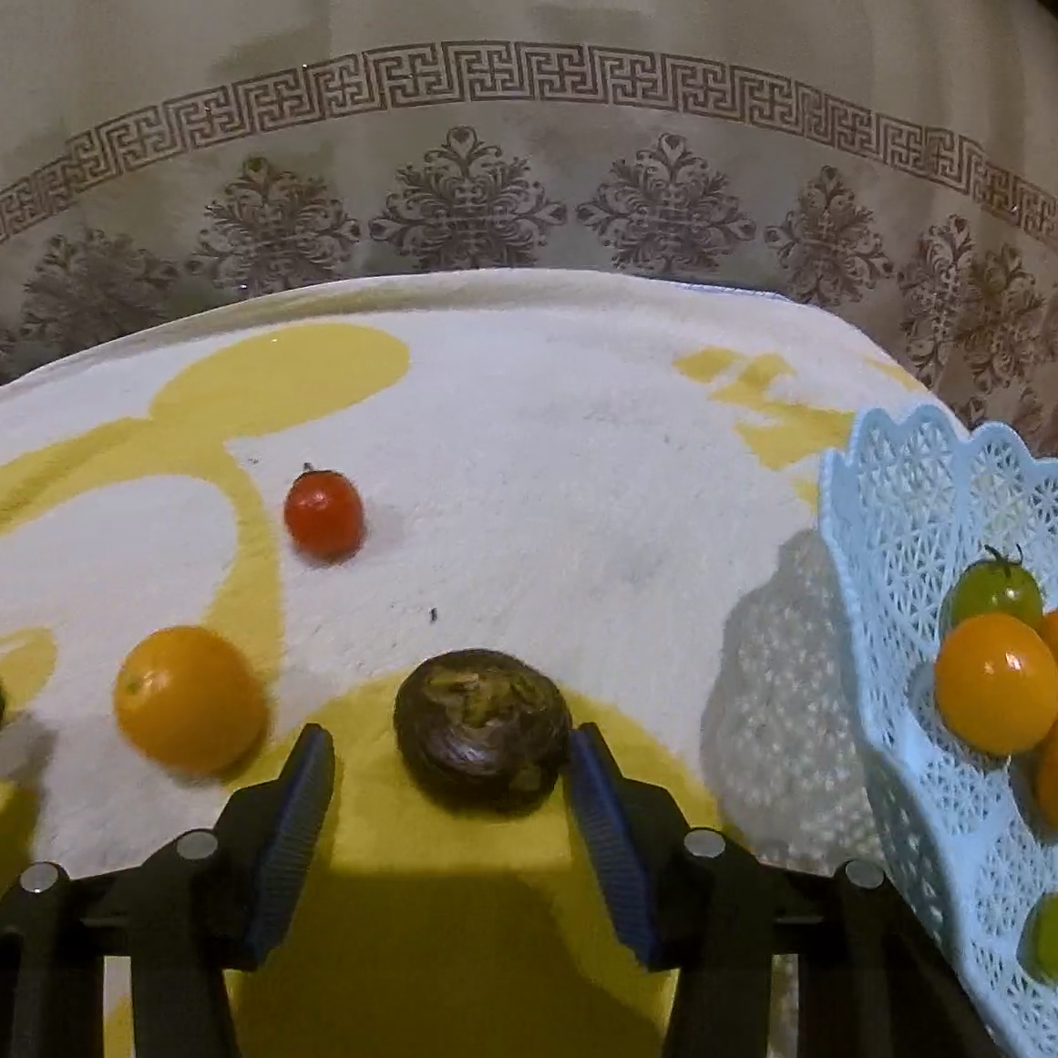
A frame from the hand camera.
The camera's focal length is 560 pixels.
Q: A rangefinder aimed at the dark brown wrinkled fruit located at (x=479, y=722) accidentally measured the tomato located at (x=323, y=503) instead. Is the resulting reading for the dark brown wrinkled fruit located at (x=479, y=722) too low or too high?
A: too high
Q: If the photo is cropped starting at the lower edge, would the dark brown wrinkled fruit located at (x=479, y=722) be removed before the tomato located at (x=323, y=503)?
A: yes
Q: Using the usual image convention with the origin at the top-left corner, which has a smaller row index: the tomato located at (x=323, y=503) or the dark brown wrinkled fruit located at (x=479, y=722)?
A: the tomato
